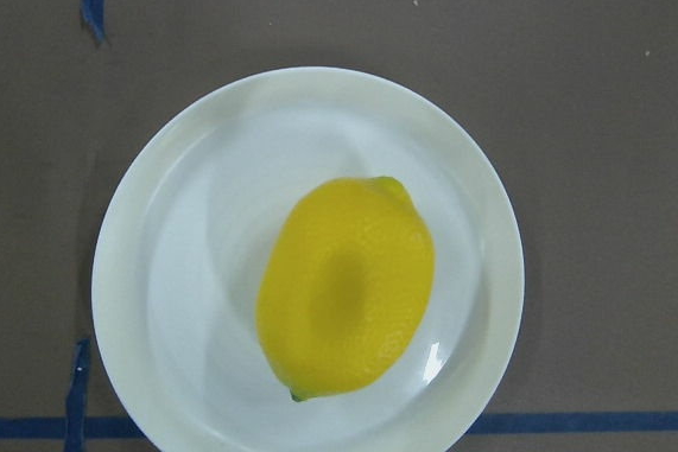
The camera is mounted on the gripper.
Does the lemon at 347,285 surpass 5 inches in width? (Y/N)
N
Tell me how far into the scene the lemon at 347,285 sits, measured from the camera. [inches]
I'd say 7.6 inches.
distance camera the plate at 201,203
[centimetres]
About 24.4 centimetres.
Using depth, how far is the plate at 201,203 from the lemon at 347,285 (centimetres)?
approx 8.3 centimetres
